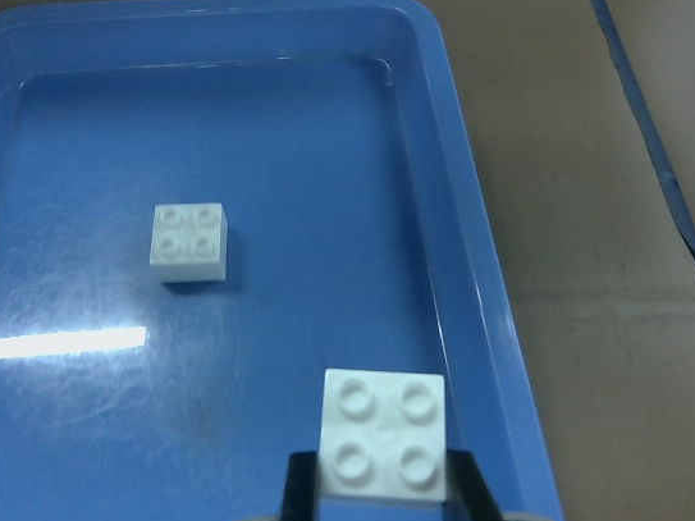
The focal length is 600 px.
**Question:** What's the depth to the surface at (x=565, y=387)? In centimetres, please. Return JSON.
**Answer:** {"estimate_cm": 27.0}

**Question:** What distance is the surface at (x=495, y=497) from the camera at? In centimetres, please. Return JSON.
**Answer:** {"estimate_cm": 13.0}

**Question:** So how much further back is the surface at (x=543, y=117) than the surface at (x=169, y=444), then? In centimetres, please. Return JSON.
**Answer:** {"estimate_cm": 9.7}

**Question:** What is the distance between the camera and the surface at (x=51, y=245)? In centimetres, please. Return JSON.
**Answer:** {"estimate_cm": 29.5}

